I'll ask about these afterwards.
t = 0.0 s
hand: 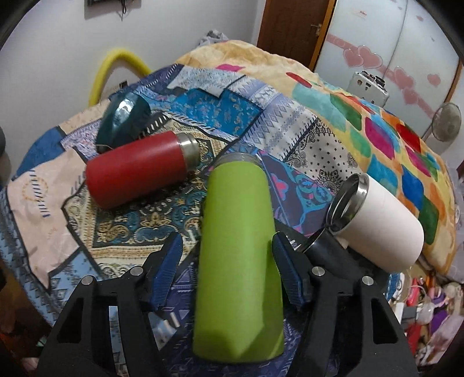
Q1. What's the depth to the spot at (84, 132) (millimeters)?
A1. 351

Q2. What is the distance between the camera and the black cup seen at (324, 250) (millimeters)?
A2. 116

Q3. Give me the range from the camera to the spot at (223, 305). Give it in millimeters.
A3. 93

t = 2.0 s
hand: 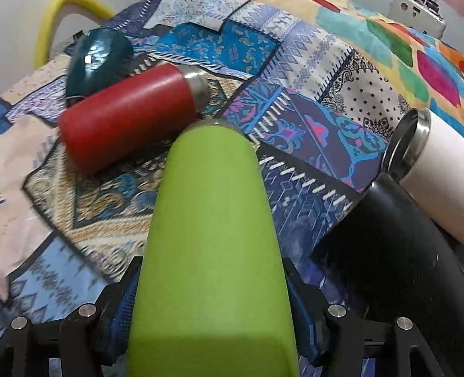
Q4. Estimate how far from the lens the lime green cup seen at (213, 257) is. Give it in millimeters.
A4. 81

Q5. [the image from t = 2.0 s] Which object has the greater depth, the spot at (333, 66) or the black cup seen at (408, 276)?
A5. spot at (333, 66)

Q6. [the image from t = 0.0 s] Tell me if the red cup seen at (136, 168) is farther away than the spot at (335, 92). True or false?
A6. false

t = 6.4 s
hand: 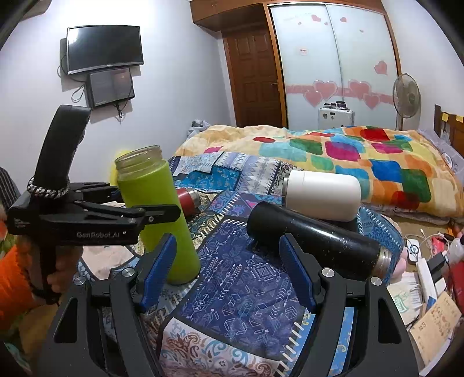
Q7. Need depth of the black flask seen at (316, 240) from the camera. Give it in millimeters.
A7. 188

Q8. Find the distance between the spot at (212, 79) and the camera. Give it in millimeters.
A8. 2235

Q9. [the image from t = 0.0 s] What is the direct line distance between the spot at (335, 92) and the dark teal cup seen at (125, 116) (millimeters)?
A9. 683

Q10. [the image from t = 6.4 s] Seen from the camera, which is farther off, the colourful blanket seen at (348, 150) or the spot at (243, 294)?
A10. colourful blanket seen at (348, 150)

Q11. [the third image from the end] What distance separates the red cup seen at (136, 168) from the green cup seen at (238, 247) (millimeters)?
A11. 118

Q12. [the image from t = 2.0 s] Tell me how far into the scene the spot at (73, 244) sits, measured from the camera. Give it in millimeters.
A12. 152

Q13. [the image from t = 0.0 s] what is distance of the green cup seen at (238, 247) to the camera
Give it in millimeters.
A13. 114

